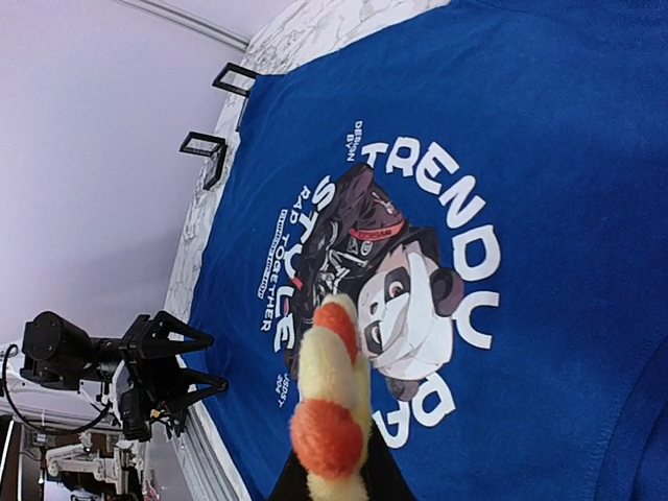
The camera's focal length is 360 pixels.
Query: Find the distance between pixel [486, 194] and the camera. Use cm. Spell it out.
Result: seventeen centimetres
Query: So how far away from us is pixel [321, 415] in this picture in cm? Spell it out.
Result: six centimetres
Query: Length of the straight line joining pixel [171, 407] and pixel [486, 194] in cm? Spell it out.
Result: thirty-seven centimetres
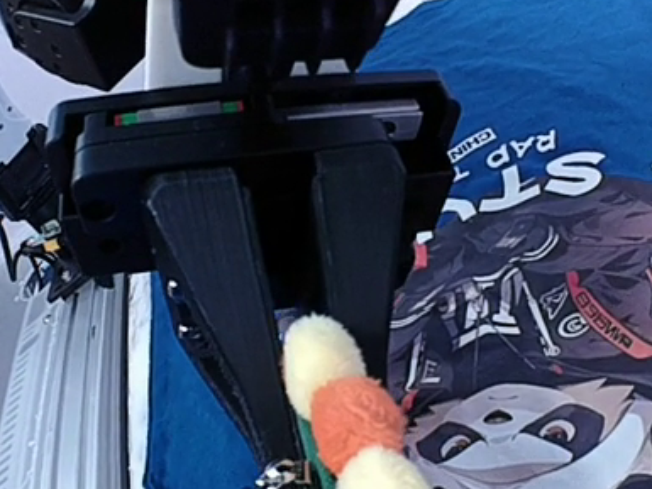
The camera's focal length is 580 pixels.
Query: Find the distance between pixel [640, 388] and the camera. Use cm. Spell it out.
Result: sixteen centimetres
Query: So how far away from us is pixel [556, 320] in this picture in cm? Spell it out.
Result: twenty centimetres
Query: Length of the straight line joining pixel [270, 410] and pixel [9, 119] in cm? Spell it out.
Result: forty-eight centimetres
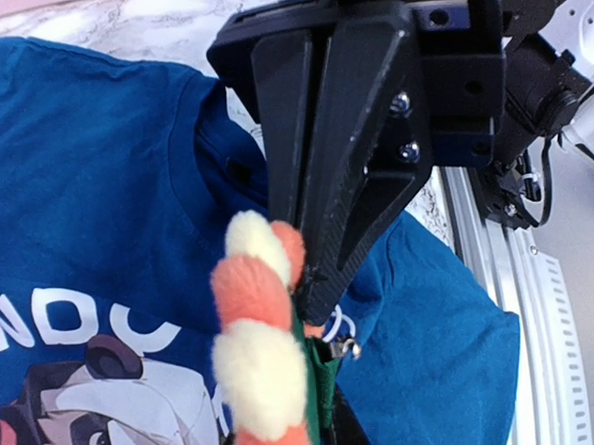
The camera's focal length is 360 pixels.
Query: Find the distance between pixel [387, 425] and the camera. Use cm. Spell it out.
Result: sixteen centimetres
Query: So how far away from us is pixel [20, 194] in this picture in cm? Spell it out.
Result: fifteen centimetres
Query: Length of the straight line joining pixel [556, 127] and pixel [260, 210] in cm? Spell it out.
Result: twenty-eight centimetres
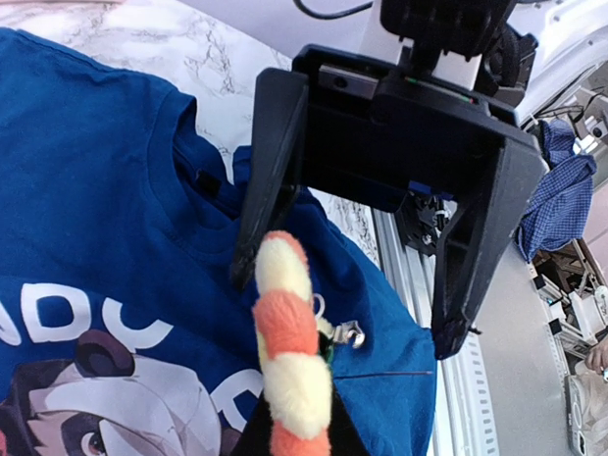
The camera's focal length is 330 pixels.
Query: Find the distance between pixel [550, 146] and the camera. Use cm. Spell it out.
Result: sixty-one centimetres
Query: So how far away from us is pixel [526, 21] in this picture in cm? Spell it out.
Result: eighteen centimetres
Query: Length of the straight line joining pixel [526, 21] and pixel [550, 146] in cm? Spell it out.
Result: fifty-nine centimetres
